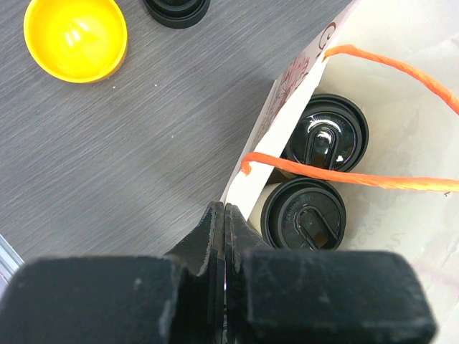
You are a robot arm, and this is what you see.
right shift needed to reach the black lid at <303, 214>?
yes
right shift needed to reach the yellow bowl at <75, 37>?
no
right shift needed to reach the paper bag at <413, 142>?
yes
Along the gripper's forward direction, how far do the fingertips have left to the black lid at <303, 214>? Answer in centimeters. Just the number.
5.9
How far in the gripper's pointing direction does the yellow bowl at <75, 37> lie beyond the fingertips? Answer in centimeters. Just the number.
27.2
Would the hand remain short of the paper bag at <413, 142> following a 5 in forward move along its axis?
no
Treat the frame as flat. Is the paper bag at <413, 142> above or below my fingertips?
above
